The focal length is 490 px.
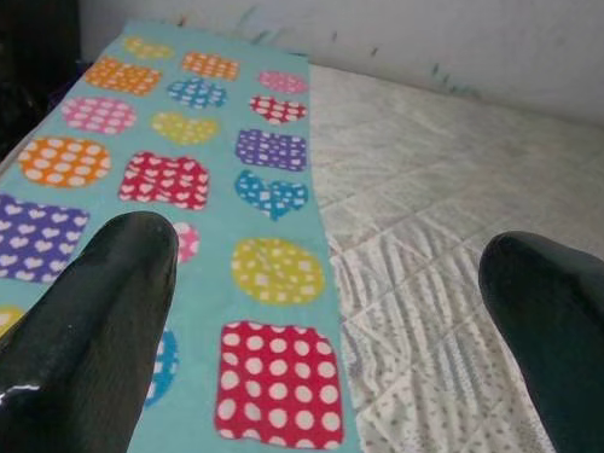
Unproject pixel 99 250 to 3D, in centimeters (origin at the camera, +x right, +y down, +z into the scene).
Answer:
(-3.4, 0.4, 8.2)

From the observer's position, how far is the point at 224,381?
515mm

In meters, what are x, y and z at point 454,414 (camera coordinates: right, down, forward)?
(0.172, 0.211, 0.554)

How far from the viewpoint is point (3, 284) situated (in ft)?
1.793

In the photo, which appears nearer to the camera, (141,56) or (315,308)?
(315,308)

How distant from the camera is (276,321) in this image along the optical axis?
0.597 meters

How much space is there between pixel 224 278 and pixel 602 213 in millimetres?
852

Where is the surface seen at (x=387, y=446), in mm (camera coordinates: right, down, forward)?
(87, 225, 507)

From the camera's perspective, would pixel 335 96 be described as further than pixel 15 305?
Yes

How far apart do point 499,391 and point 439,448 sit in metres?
0.125

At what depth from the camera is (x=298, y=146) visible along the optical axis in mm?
962

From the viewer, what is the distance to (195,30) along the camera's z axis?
1312 mm

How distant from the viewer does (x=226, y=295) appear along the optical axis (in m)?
0.612

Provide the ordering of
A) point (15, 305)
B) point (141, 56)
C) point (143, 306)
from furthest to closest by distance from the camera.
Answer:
point (141, 56) → point (15, 305) → point (143, 306)

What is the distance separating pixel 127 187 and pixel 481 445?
22.66 inches

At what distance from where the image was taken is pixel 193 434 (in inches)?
18.30

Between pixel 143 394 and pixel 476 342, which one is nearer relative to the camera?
pixel 143 394

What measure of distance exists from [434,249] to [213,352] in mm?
414

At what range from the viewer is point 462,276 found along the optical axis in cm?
75.5

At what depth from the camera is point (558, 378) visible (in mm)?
78

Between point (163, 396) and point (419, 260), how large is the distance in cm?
43.8

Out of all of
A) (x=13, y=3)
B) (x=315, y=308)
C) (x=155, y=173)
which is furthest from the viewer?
(x=13, y=3)

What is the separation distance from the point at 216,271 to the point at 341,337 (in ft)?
0.590
